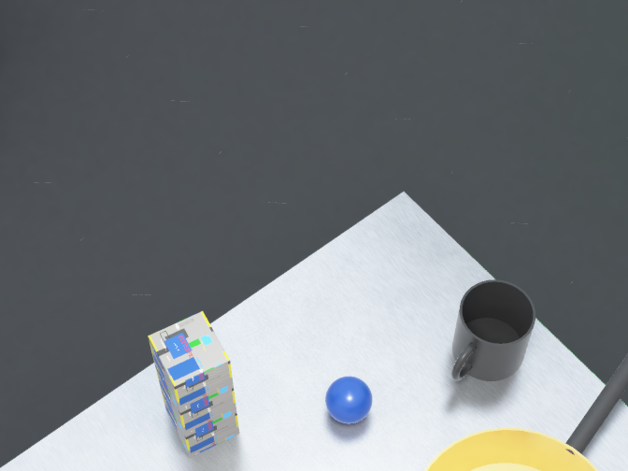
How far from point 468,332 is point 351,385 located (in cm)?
15.2

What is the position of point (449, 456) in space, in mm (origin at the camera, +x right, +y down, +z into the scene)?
(157, 256, 1404)

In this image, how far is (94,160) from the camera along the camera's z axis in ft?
8.219

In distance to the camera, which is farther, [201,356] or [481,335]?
[481,335]

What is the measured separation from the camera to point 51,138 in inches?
99.84

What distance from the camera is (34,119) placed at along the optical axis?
2.564 m

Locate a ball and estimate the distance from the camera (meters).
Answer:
[349,399], 1.425 meters

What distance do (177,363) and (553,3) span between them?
1.737 metres

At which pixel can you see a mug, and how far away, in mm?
(492, 323), 1537 mm

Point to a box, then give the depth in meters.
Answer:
(195, 383), 1.301 meters

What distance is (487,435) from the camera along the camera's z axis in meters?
1.415

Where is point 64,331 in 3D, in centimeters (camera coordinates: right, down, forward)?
(-47.1, 18.1, 228.6)

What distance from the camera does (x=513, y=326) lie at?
152.9 cm

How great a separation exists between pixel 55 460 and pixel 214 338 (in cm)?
28.5

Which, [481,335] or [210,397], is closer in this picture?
[210,397]

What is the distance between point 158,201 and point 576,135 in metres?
0.880

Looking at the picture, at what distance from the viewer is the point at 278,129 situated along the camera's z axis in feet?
8.360

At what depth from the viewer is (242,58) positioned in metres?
2.656

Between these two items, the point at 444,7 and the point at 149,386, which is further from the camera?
the point at 444,7

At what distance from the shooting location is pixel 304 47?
267.4 cm
